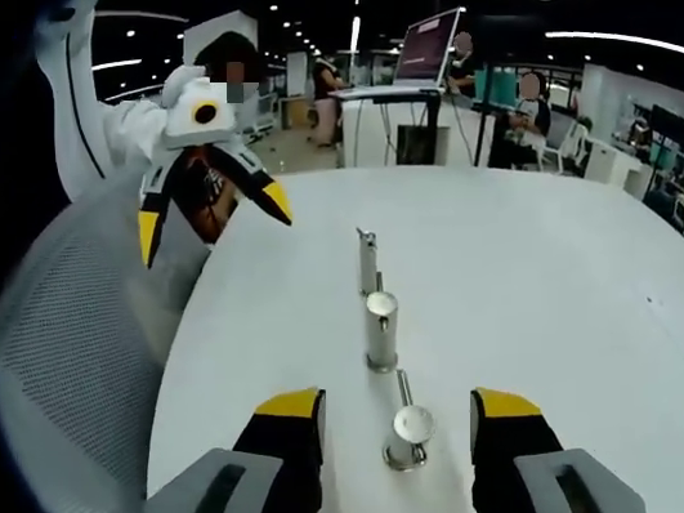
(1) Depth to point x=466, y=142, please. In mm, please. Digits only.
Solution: 1763
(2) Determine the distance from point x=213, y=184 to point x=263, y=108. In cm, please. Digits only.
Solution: 385.1
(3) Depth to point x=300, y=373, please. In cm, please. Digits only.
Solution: 19.7
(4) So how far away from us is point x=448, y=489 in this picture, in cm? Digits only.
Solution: 11.2
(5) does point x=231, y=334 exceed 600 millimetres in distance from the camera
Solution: no
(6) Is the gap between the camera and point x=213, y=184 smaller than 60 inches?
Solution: yes
